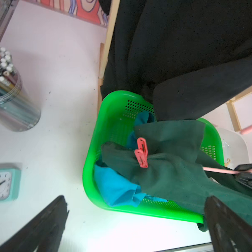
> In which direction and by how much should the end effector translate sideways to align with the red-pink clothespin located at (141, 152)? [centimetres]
right by 1.2
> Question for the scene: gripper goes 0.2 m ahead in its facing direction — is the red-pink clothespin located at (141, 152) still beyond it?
No.
